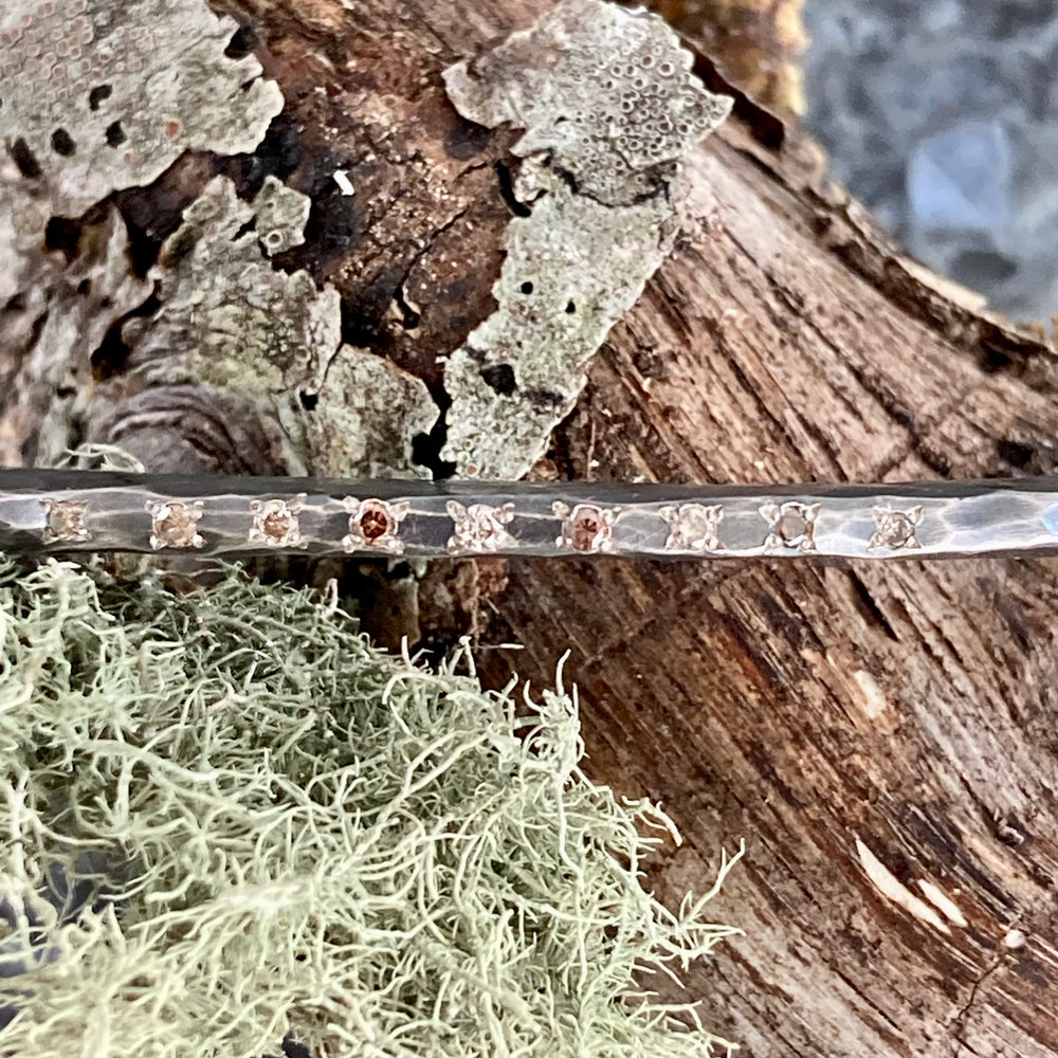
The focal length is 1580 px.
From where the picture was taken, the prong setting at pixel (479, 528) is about 7 centimeters away.
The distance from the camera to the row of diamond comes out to 7 centimeters.
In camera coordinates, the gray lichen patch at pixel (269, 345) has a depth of 7 centimeters.
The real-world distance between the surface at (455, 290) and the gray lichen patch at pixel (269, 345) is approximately 1 centimeter.
